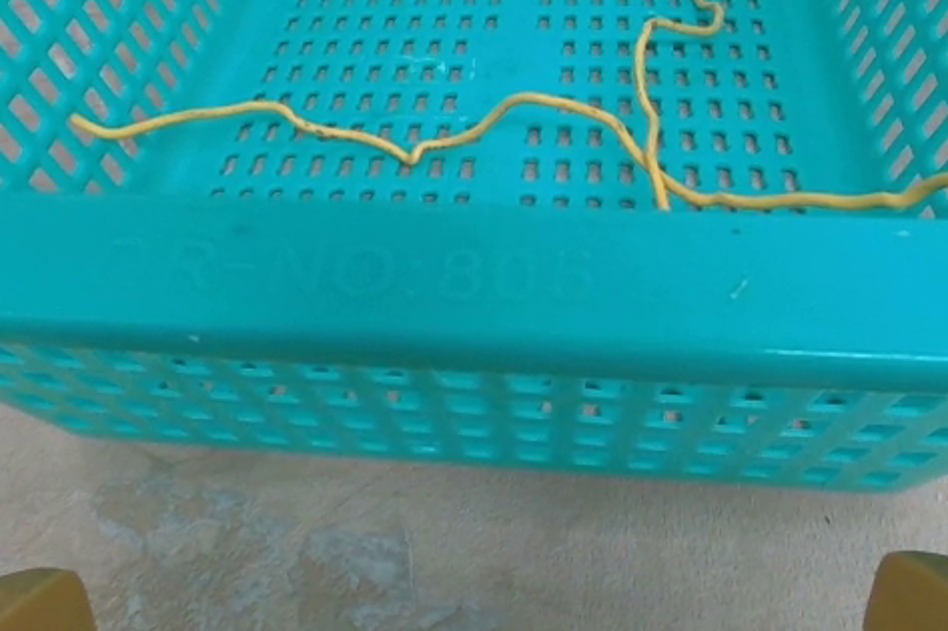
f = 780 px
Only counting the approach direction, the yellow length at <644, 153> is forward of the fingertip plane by 12.1 cm.
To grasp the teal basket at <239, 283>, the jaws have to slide left.
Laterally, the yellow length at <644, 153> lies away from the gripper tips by 4.2 cm to the right.
